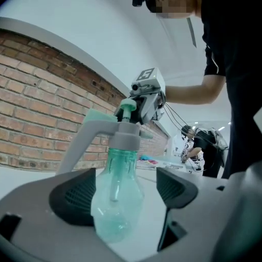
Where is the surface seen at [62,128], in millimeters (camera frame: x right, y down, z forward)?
(-374, -13, 333)

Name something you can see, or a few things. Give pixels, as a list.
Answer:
- clear green spray bottle [116,202]

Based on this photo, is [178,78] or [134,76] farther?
[178,78]

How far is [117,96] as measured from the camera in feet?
2.26

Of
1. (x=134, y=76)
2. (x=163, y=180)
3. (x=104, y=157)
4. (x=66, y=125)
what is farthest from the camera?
(x=134, y=76)

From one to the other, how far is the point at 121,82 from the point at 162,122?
1.24m

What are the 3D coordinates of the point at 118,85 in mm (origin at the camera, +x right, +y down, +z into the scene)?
(-98, -369, 561)

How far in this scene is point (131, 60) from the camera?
61.3 cm

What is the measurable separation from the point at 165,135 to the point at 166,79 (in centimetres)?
180.3

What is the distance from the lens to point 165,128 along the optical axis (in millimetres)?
1817

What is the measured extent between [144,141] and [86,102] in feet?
3.09

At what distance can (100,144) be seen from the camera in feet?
1.79

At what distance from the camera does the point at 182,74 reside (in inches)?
65.38

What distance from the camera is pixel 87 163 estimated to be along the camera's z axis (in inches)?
17.73

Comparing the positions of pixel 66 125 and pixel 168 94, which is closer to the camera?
pixel 168 94

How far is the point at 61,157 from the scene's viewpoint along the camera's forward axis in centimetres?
32.3

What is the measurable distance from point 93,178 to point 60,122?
0.43 m

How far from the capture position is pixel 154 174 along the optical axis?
578mm
